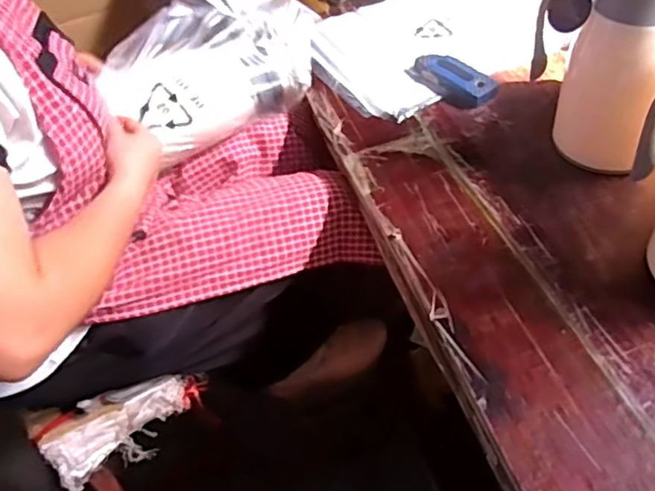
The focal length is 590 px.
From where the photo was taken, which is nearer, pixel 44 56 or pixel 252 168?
pixel 44 56

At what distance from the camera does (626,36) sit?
0.59m

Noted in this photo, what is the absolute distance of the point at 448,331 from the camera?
0.57m

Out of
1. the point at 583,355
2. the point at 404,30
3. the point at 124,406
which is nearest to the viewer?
the point at 583,355

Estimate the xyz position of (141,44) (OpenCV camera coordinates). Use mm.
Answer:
(-223, -252, 776)

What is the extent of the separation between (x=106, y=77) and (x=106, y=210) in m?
0.24

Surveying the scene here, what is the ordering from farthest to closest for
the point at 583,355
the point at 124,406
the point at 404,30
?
the point at 404,30, the point at 124,406, the point at 583,355

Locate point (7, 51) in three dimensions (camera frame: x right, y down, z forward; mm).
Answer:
(-283, -176, 582)

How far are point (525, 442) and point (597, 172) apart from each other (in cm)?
35.6

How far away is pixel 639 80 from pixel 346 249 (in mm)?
412

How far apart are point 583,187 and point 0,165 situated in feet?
1.94

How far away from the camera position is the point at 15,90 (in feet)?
1.88

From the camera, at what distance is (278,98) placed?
0.87 m

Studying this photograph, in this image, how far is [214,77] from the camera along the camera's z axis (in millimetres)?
796

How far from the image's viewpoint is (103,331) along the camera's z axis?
73.8cm

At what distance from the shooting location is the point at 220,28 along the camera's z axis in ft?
2.65

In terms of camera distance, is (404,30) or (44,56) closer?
(44,56)

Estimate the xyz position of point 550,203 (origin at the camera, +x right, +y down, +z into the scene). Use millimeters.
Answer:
(266, -51, 666)

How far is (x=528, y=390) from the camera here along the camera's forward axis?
519mm

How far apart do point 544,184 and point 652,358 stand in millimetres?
253

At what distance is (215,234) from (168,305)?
10.1 cm

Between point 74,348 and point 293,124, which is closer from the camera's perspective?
point 74,348

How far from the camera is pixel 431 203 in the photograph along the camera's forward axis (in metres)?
0.69
